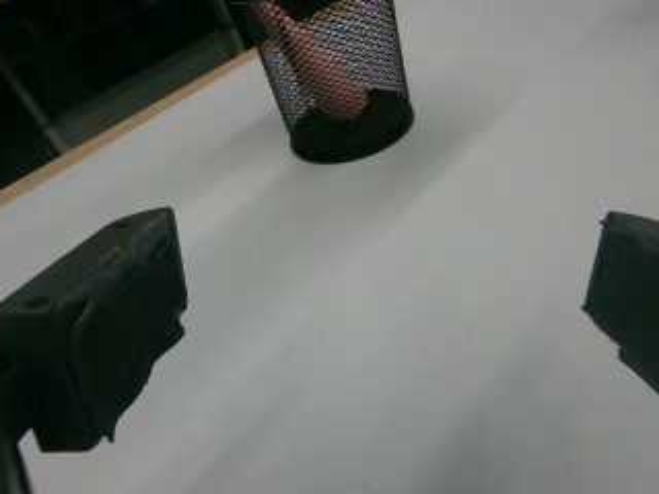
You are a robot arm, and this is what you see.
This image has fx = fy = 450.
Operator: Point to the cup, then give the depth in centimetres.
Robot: <338, 77>, 23.8 cm
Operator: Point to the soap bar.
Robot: not in the image
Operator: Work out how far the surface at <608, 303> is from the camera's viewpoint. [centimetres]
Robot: approx. 8.4 cm
